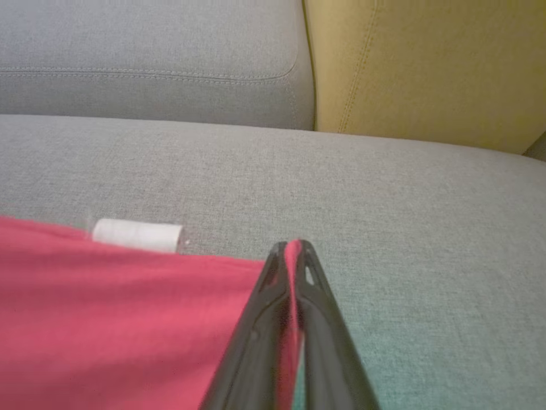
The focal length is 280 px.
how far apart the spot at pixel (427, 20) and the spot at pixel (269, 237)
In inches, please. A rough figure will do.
They're about 10 inches apart.
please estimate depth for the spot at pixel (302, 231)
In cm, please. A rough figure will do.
18 centimetres from the camera.
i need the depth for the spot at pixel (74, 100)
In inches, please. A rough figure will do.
Looks like 15 inches.
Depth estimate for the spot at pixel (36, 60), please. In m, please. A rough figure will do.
It's 0.37 metres away.
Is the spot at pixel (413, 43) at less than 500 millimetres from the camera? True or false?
true
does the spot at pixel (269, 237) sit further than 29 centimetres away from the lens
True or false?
false
